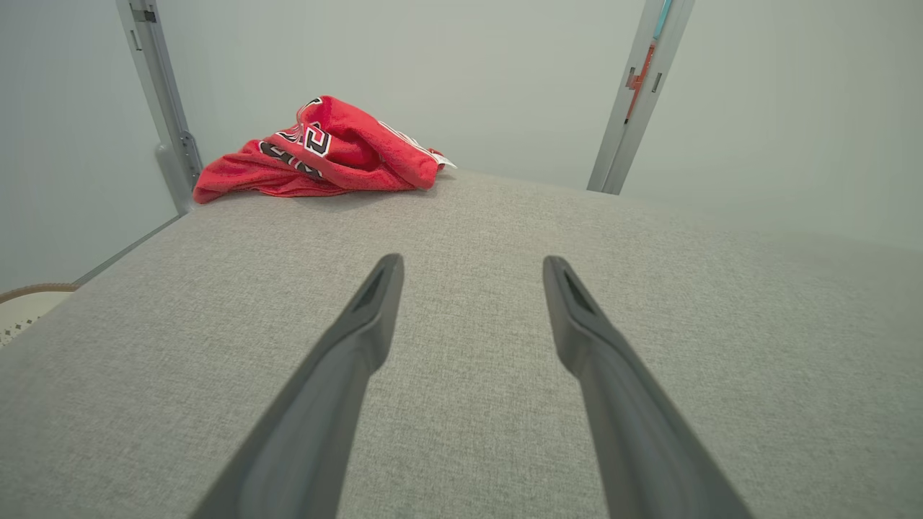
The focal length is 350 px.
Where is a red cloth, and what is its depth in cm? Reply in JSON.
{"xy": [341, 153], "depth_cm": 33.9}
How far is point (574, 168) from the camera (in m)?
0.762
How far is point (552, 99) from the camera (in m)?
0.695
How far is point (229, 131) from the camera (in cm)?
84.0
